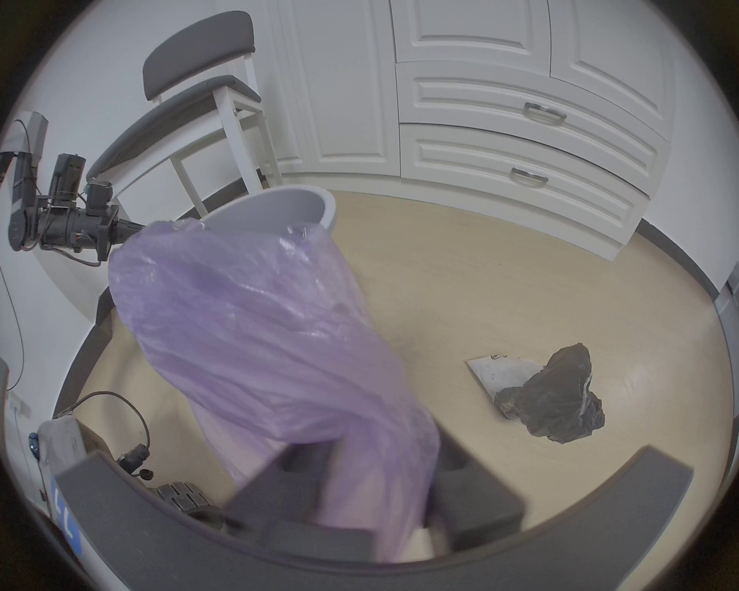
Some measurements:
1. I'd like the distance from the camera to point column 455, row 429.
about 236mm
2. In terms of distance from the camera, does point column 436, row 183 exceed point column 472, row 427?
yes
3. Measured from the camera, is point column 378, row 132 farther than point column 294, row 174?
no
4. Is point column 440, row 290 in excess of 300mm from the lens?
yes
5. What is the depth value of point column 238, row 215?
about 243mm
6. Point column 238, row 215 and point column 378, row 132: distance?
about 549mm
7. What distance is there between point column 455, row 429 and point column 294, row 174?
about 1082mm
